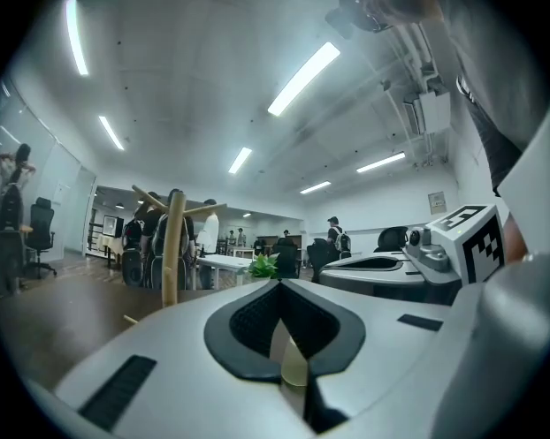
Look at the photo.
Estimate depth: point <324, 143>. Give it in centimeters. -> 301 cm
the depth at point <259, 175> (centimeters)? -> 479 cm
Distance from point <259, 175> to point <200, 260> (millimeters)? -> 3916 mm
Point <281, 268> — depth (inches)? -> 98 in
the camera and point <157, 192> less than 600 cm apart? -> Yes
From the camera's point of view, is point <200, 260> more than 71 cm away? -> Yes
